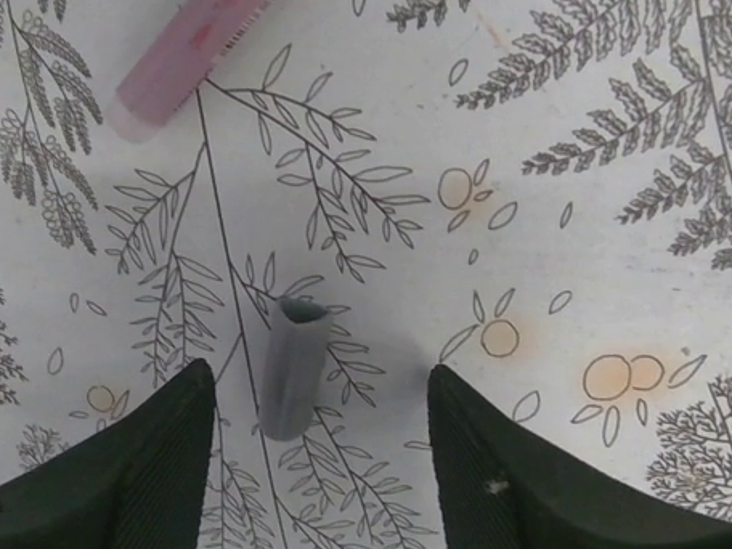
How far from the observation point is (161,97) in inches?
5.01

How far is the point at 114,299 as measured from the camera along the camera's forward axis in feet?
0.511

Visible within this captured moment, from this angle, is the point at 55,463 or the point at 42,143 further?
the point at 42,143

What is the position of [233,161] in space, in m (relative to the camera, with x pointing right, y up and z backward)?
(-0.027, 0.023, -0.141)

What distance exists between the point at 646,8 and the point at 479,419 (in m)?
0.077

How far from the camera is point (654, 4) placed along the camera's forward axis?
122mm

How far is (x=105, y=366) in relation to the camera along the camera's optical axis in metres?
0.163

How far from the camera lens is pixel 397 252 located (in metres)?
0.143

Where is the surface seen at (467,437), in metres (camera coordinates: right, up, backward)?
(0.015, -0.024, -0.103)

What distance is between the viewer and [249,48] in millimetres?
132

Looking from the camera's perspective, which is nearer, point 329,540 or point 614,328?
point 614,328

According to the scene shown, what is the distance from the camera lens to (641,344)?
14.4 cm

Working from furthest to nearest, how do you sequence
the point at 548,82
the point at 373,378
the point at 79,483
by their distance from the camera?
the point at 373,378
the point at 548,82
the point at 79,483

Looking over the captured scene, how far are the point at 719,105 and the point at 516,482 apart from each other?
0.083 metres

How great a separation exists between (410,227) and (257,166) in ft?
0.110

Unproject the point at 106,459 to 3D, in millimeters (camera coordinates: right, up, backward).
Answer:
(-34, -25, -89)

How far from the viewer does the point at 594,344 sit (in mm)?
145

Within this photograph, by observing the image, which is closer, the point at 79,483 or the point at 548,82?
the point at 79,483

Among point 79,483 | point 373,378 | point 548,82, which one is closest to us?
point 79,483

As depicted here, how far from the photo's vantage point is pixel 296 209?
0.143 meters

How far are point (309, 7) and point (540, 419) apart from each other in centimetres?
9.8

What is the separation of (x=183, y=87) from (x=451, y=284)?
0.066 metres

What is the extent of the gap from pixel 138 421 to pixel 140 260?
2.15 inches
